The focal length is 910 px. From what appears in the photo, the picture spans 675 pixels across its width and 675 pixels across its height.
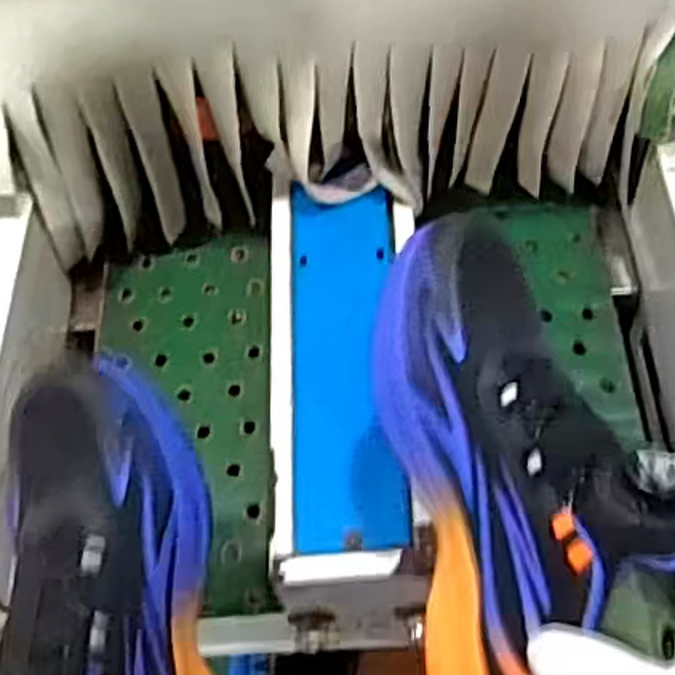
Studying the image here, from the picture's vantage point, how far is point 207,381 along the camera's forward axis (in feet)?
2.119

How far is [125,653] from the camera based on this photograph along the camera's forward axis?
394 mm

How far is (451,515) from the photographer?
430 mm

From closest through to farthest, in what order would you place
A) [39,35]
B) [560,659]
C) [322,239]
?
[560,659] → [39,35] → [322,239]

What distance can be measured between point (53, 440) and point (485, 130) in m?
0.381

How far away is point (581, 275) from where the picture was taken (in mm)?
662

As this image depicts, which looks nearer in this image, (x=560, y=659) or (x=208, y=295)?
(x=560, y=659)

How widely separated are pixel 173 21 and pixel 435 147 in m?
0.204

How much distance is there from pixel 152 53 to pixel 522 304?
0.292 m

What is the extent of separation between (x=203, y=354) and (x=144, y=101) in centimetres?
17.9

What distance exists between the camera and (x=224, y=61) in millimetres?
581

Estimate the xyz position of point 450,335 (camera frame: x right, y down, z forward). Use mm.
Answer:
(52, -1, 421)

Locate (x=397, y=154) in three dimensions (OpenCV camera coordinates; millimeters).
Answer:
(43, -129, 643)

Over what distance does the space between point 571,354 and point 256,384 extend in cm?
22.0

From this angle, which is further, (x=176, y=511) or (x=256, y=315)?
(x=256, y=315)

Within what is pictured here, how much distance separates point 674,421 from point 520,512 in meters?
0.256

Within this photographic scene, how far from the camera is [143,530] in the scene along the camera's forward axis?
41.5cm

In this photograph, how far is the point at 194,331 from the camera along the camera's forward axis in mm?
674

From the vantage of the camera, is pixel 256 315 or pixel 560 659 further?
pixel 256 315

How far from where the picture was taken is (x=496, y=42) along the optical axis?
583 mm

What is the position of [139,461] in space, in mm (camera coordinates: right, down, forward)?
(-92, 58, 425)

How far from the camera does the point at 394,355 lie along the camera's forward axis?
1.452ft

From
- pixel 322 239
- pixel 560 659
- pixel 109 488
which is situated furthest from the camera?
pixel 322 239
